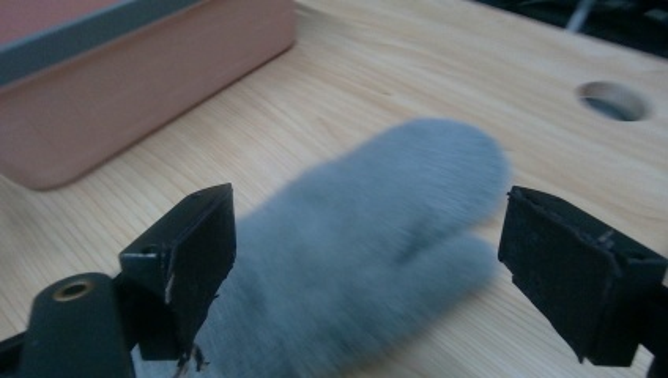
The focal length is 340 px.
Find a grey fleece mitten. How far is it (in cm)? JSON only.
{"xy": [363, 257], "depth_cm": 15.7}
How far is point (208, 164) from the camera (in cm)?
23.1
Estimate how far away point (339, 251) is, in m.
0.159
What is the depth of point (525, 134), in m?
0.245
